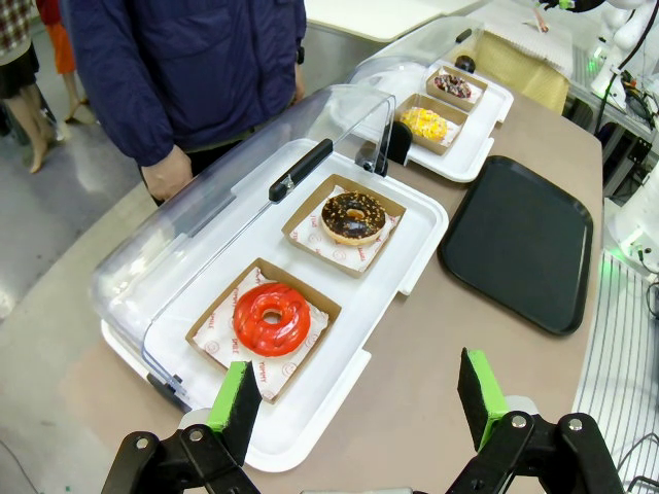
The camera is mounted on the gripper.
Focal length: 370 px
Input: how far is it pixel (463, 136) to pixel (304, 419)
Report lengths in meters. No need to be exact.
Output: 0.63
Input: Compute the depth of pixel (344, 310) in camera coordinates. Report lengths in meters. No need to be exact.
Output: 0.47
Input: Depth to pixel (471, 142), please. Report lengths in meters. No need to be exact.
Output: 0.71
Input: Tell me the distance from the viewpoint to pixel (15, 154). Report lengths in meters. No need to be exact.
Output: 1.84
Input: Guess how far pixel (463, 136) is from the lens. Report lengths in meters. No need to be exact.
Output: 0.72
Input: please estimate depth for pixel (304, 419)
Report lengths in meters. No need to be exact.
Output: 0.39
